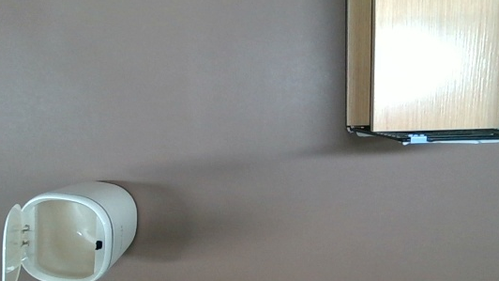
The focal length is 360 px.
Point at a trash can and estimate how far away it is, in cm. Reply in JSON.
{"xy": [68, 235], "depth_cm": 60.7}
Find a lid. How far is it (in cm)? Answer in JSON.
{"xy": [14, 241], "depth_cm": 46.4}
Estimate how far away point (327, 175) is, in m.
0.606
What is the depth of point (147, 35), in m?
0.574
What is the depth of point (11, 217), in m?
0.449
